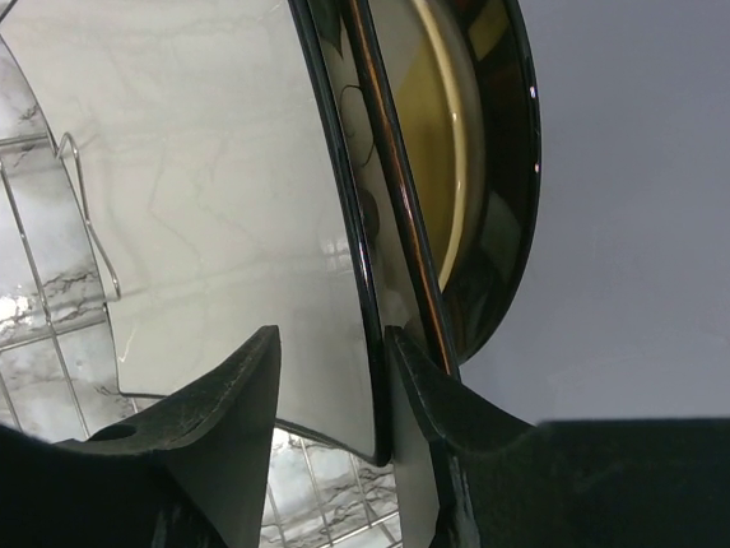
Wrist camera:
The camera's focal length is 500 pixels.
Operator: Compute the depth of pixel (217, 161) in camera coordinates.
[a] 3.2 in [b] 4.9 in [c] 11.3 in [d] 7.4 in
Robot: [d]
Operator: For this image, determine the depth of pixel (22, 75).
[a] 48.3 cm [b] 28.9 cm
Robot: [b]
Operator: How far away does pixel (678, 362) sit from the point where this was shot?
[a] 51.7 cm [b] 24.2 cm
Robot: [b]
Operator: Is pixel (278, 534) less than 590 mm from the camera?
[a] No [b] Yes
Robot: [b]
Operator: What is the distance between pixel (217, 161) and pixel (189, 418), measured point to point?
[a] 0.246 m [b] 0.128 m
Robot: [b]
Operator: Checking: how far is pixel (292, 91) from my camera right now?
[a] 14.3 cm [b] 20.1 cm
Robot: [a]
